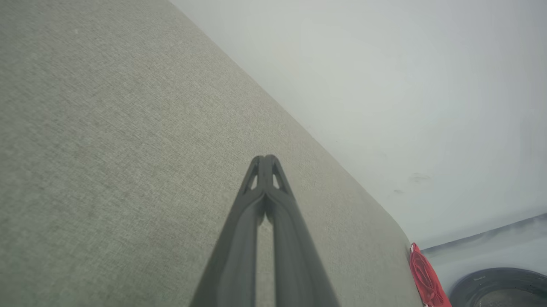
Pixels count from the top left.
By my estimate, the spot at (324, 80) is 62.5 centimeters from the camera.
The distance from the camera to the spot at (170, 37) is 29.1 centimeters.
Between the spot at (348, 149) and the spot at (438, 22), the one closer to the camera is the spot at (438, 22).
When the spot at (322, 69) and the spot at (246, 200) are compared by distance to the camera, the closer is the spot at (246, 200).
